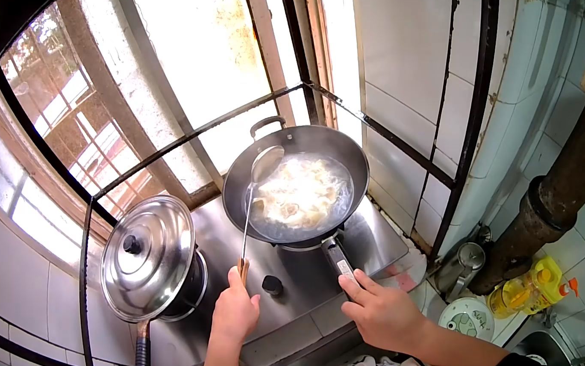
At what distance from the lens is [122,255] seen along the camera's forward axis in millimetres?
516

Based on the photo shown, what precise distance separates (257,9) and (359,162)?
18.70 inches

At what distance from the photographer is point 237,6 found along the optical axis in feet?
1.845

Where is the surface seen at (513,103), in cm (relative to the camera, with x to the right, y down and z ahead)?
(28.0, -11.3, 24.2)

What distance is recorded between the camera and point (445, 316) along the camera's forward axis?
0.600 meters

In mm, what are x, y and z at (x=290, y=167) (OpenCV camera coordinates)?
(-5, -40, 679)

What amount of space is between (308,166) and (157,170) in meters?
0.460

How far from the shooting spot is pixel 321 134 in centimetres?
54.9

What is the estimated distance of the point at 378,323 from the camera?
0.282 m

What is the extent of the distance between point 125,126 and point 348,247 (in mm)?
658

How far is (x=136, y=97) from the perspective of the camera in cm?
57.6

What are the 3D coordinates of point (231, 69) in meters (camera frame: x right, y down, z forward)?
(-0.175, -0.312, 0.668)

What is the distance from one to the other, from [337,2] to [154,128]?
22.55 inches

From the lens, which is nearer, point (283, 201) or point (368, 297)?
point (368, 297)

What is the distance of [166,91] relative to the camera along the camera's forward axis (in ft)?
1.961

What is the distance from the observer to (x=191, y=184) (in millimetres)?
841

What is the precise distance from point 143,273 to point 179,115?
40.3cm

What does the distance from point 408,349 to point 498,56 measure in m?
0.387

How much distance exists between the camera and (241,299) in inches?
15.37
